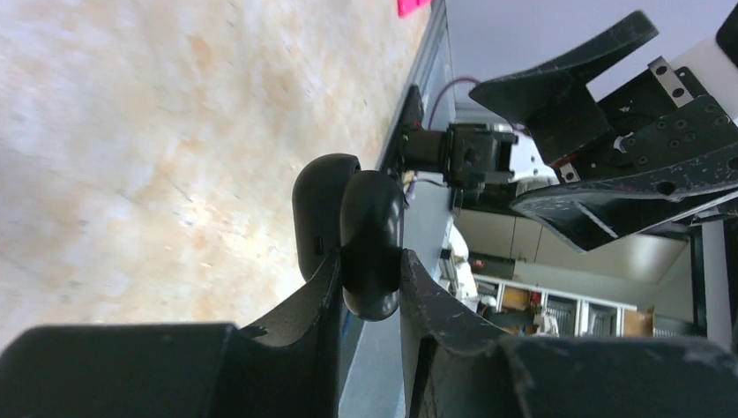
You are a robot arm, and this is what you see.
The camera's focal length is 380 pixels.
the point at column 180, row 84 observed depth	21.1 centimetres
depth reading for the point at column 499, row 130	48.2 centimetres
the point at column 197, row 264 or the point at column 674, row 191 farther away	the point at column 197, row 264
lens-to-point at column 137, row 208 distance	19.9 centimetres
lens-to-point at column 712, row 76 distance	22.5 centimetres
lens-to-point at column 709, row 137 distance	21.4 centimetres
